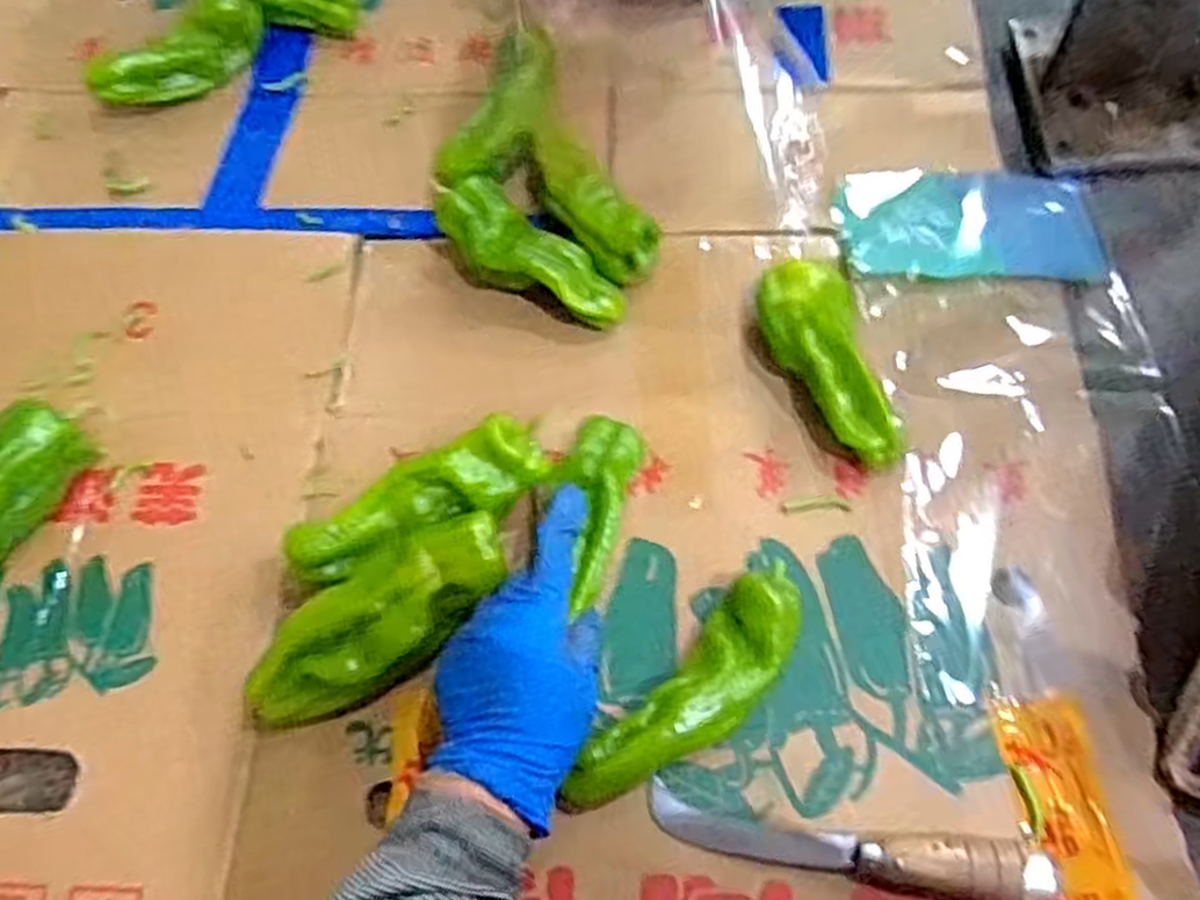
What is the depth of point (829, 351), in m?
0.56
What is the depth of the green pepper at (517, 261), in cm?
62.1
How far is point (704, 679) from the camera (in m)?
0.47
